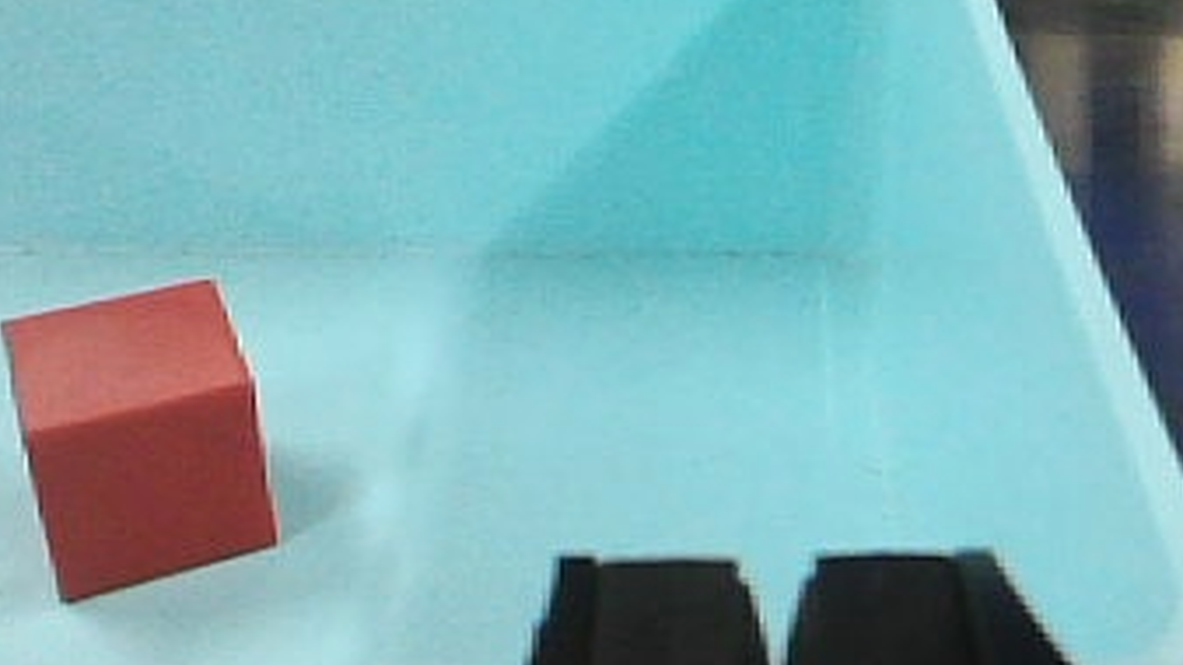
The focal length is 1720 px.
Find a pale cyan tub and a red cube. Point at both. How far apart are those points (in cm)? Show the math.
Pale cyan tub: at (1069, 369), depth ≈ 19.4 cm
Red cube: at (145, 435), depth ≈ 27.3 cm
Gap in the image plane ≈ 13.3 cm
Depth gap = 27.3 - 19.4 = 7.9 cm
Straight-line distance = √(gap in the image plane² + depth gap²) = √(13.3² + 7.9²) = 15.5 cm
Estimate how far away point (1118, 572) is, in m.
0.179
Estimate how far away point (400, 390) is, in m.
0.337
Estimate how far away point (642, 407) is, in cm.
33.3
